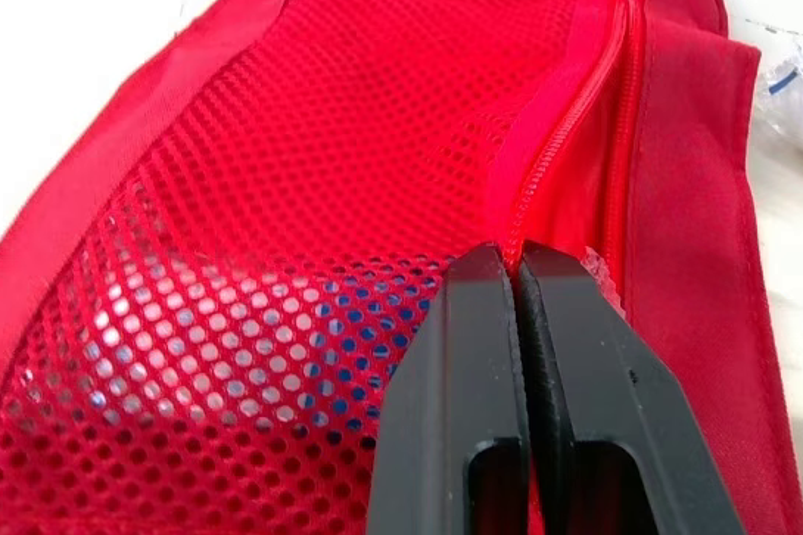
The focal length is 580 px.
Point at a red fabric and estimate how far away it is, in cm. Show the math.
Location: (469, 49)
Endpoints: (28, 204), (750, 204)
Span in the image = 750 - 28 = 722 px
True span ≈ 18.5 cm
Distance from the camera = focal length * true span / span in the image = 580 * 18.5 / 722 = 14.9 cm
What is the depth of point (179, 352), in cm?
10.2
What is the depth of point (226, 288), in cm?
11.0
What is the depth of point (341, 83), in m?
0.153
